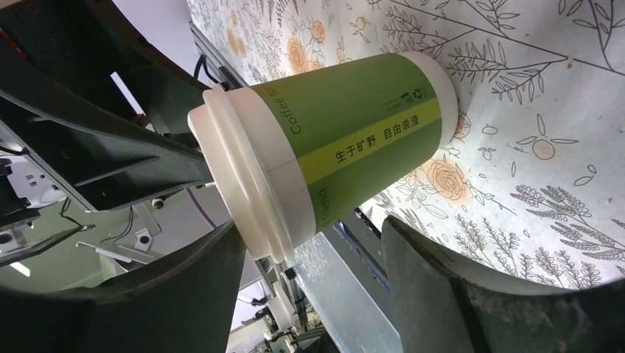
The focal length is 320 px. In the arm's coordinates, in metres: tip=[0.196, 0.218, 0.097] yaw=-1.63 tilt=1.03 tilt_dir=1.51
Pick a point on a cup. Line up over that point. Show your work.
Cup: pixel (361, 143)
Spot straight below the gripper: (427, 161)
Error right in the picture: about 0.000 m
Error up in the picture: about 0.036 m
Picture right, in the arm's axes = (cos(yaw), sin(yaw)) = (cos(-1.63), sin(-1.63)) = (-0.059, -0.998)
Picture up, in the arm's axes = (-sin(yaw), cos(yaw)) = (0.998, -0.059)
Move = error right * picture right + error up * picture up = 0.000 * (-0.059, -0.998) + 0.036 * (0.998, -0.059) = (0.036, -0.002) m
Target = tip + move = (0.196, 0.218) + (0.036, -0.002) = (0.232, 0.216) m
Length of the move = sqrt(0.036^2 + (-0.002)^2) = 0.036 m
Already lined up (within 0.02 m)? 0.036 >= 0.02, so no
